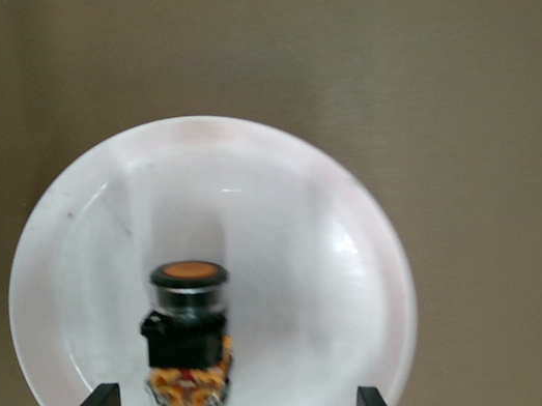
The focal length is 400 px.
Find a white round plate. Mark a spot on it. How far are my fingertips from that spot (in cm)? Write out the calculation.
Where the fingertips would meet: at (242, 396), depth ≈ 16.4 cm
White round plate: at (235, 194), depth ≈ 18.7 cm
Ahead = object depth − fingertip depth = 18.7 − 16.4 = 2.3 cm
Right of the fingertips ≈ -0.5 cm
Down from the fingertips ≈ -8.6 cm
Distance = √(ahead² + right² + down²) = √(2.3² + (-0.5)² + (-8.6)²) = 8.9 cm
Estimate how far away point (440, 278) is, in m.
0.20
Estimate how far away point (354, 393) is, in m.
0.20
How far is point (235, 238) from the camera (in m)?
0.19
